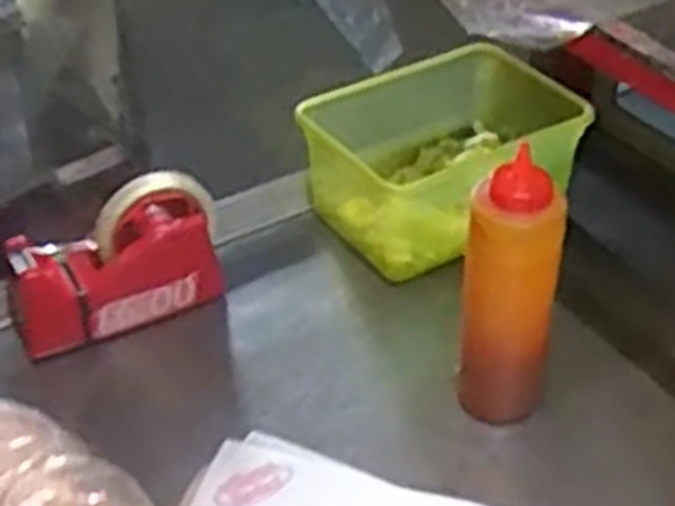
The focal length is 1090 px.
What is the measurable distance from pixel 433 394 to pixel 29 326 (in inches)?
12.20

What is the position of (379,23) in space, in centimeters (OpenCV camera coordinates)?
(3.0, -16.1, 76.2)

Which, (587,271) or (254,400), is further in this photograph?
(587,271)

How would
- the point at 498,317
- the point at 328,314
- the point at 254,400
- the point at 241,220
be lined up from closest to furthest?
the point at 498,317 < the point at 254,400 < the point at 328,314 < the point at 241,220

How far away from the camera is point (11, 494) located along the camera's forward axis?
0.278 meters

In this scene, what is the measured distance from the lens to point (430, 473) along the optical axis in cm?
74.3

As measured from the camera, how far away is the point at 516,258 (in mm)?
685

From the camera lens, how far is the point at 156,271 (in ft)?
2.735

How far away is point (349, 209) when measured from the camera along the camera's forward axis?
939 mm

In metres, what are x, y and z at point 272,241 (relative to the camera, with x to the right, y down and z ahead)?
(-0.058, -0.010, 0.968)

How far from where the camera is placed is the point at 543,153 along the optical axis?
892 mm

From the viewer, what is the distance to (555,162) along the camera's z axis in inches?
35.96

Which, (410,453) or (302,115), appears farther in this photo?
(302,115)

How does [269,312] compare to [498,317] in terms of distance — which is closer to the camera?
[498,317]

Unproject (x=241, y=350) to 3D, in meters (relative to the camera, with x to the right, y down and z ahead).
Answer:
(-0.072, 0.074, 0.822)

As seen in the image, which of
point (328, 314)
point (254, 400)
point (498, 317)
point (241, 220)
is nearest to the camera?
point (498, 317)

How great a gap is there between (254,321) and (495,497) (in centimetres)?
24.5

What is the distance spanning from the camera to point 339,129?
0.976 meters

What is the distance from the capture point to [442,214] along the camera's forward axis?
2.920 feet

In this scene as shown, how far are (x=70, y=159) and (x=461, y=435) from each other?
1842 millimetres

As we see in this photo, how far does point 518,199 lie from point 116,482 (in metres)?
0.415

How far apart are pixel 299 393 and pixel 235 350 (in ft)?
0.197

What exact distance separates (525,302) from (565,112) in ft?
0.725
